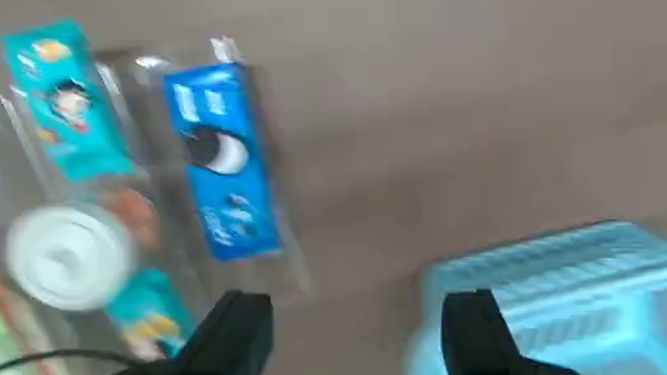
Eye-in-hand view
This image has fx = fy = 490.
the pale round disc at pixel [67, 256] grip opening	8.6 centimeters
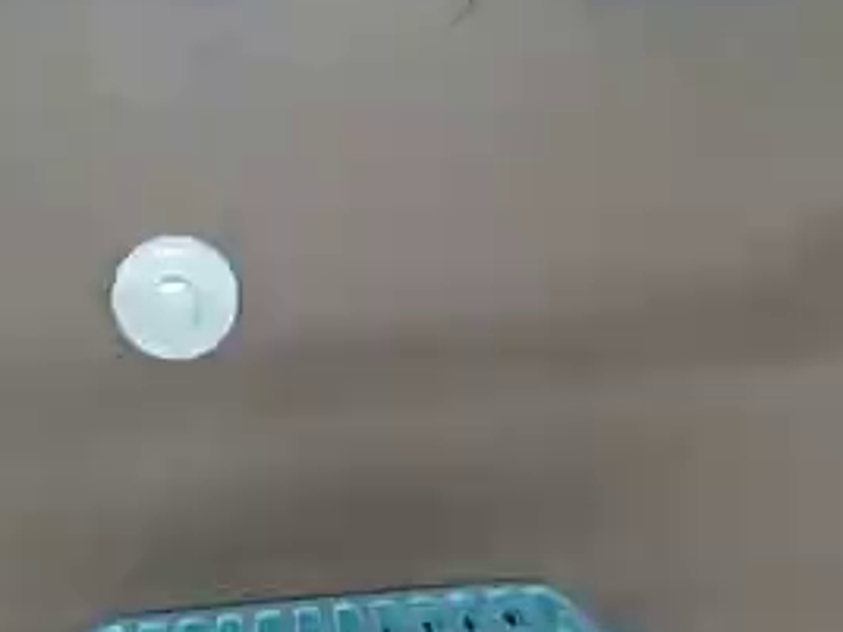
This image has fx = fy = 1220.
the metal lid at pixel [174, 300] grip opening	6.3 centimeters
